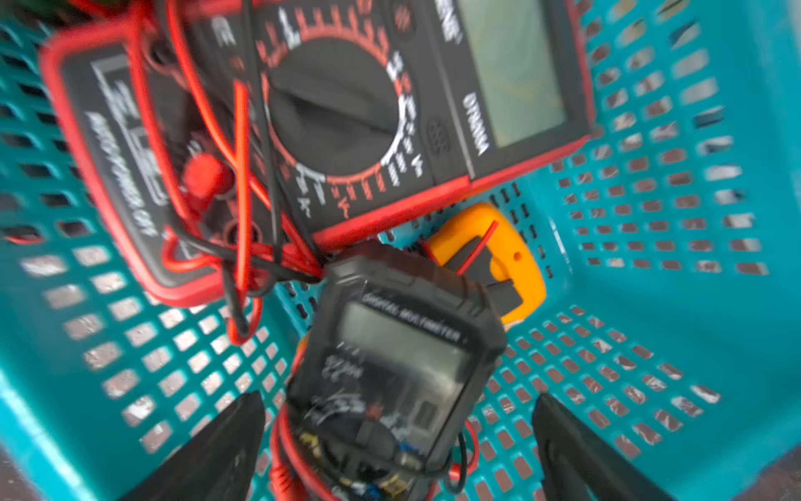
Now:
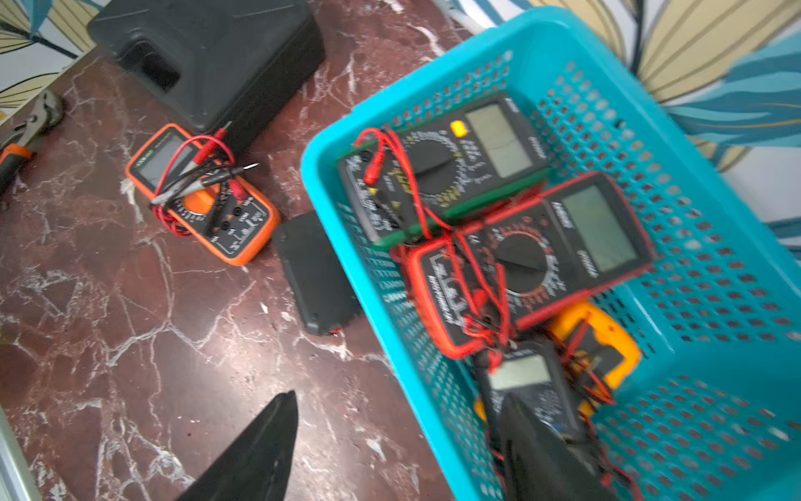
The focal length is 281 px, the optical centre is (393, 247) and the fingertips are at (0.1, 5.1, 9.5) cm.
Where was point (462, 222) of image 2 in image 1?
out of view
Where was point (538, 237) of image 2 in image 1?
[384, 51]
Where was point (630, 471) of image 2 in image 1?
[482, 446]
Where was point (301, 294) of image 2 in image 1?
out of view
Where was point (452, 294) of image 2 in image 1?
[153, 168]
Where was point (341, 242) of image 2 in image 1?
out of view
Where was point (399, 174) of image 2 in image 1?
out of view
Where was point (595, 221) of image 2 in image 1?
[507, 29]
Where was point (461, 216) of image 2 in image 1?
out of view
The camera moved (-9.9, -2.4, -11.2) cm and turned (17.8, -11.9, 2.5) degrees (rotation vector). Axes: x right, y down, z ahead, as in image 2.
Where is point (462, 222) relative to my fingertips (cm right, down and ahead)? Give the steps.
Same point in image 1: out of view, so can't triangulate
Depth ≈ 23.3 cm
Right of the camera ≈ 5.7 cm
Down from the camera ≈ -1.9 cm
Offset = (right, down, depth) − fingertips = (5.7, -1.9, 23.3) − (0.1, 5.1, 9.5) = (5.6, -7.0, 13.8) cm
Between the fingers? no
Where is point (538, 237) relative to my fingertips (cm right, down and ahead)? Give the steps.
Same point in image 1: (384, 51)
Lens distortion: small
Corrected for the turn = (384, 51) rotated by (-17.8, 11.9, -2.5) degrees = (435, 159)
Parallax in x = 435 − 538 = -103 px
Pixels from centre = 435 − 393 = 42 px
Depth = (focal length × move right − pixels from centre × move ahead) / parallax = (281 × (-9.9) − 42 × (-11.2)) / (-103) = (-2781.9 − (-470.4)) / (-103) = -2311.5 / (-103) = 22.4 cm
Right of the camera = (x − centre x) × depth / focal length = (538 − 393) × 22.4 / 281 = 11.6 cm
Down from the camera = (y − centre y) × depth / focal length = (237 − 247) × 22.4 / 281 = -0.8 cm
Offset = (right, down, depth) − fingertips = (11.6, -0.8, 22.4) − (0.1, 5.1, 9.5) = (11.5, -5.9, 12.9) cm
Between the fingers? no
